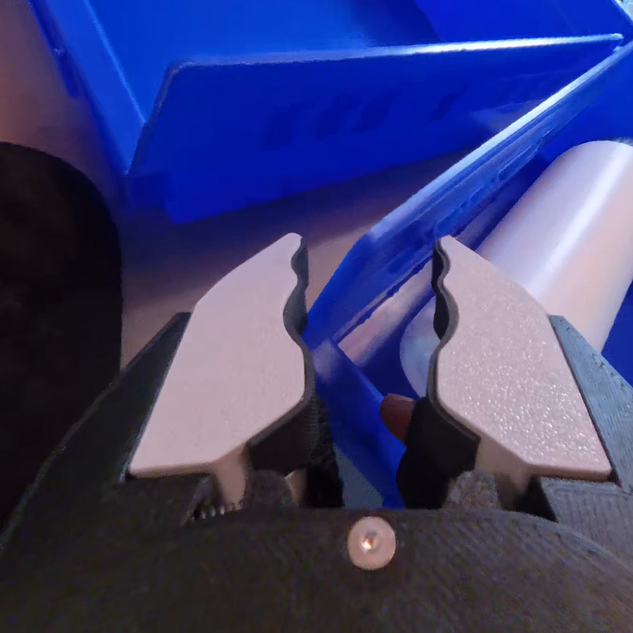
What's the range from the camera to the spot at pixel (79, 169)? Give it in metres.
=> Approx. 0.188 metres.
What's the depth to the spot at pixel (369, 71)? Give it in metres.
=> Approx. 0.130 metres.
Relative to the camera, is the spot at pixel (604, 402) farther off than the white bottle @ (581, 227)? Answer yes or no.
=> No.
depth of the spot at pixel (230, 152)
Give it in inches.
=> Approx. 5.8 inches.
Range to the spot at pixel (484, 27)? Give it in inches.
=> Approx. 10.5 inches.
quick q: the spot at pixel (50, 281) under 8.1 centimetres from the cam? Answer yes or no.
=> No.
